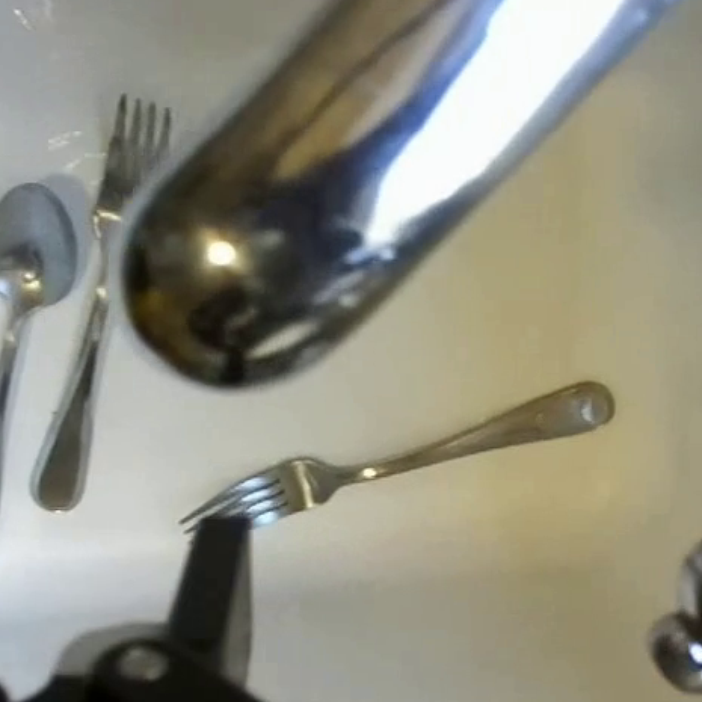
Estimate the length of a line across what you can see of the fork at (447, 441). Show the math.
Physical size ≈ 21.3 cm
Edge pixels: (181, 519), (610, 395)
Size in the image = √((610 − 181)² + (519 − 395)²) = 447 px
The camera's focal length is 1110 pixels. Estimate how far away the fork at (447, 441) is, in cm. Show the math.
Distance from the camera = focal length × physical size ÷ size in the image = 1110 × 21.3 ÷ 447 = 52.9 cm
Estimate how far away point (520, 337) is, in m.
0.515
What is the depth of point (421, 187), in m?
0.119
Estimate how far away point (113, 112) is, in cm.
48.0
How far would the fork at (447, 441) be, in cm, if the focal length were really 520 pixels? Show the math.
Distance from the camera = focal length × physical size ÷ size in the image = 520 × 21.3 ÷ 447 = 24.8 cm
